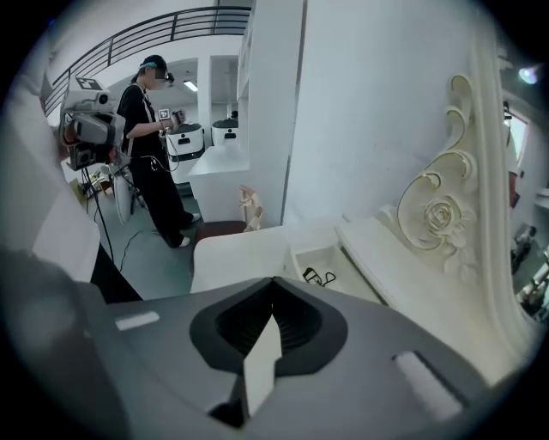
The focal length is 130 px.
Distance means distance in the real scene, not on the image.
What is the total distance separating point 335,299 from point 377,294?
7.76 inches

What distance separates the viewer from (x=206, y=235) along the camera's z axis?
83.7 cm

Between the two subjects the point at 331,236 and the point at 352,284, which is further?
the point at 331,236

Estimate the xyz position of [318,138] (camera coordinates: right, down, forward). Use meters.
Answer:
(0.204, -0.352, 0.508)

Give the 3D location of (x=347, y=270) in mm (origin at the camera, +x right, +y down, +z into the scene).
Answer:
(151, 106, 229)

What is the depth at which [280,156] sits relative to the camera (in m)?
0.788

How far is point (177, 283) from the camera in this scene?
0.954 m

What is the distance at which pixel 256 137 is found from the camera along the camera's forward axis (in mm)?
672

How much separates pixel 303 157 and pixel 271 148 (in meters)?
0.212

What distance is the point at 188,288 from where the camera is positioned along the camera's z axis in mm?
938

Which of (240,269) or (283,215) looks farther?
(283,215)

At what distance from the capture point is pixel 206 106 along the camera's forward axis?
5.726 feet

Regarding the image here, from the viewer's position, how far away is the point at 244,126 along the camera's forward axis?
1199mm

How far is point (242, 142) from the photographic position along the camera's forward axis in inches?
51.14

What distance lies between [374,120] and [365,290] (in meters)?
0.421

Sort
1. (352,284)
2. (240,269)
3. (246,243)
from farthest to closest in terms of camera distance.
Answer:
(246,243) → (240,269) → (352,284)

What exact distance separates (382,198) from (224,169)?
0.800 meters
